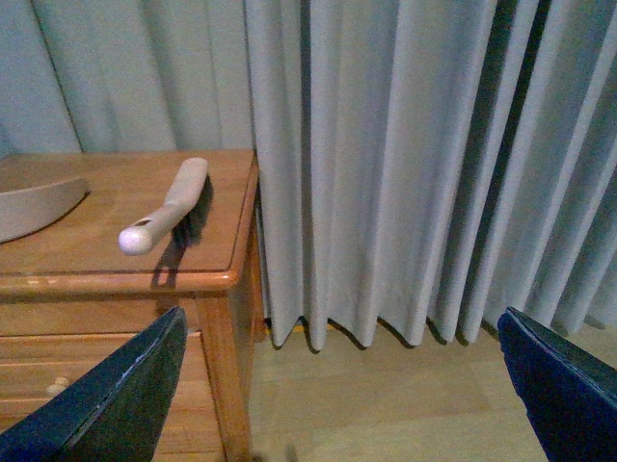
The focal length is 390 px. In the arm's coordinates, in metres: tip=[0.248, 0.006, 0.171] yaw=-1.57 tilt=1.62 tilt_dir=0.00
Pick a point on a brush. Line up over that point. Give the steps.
Brush: pixel (170, 207)
Going straight down, the gripper lands: below the picture
Error right in the picture ≈ -0.152 m
Error up in the picture ≈ 0.280 m
Picture right, in the arm's axes = (cos(yaw), sin(yaw)) = (cos(-1.57), sin(-1.57)) = (0.001, -1.000)
Picture up, in the arm's axes = (-sin(yaw), cos(yaw)) = (1.000, 0.001)
Move = error right * picture right + error up * picture up = -0.152 * (0.001, -1.000) + 0.280 * (1.000, 0.001) = (0.280, 0.152) m
Goal = tip + move = (0.248, 0.006) + (0.280, 0.152) = (0.528, 0.158) m
Length of the move = sqrt(0.280^2 + 0.152^2) = 0.319 m
Lined up before moving (within 0.02 m)? 0.319 >= 0.02, so no
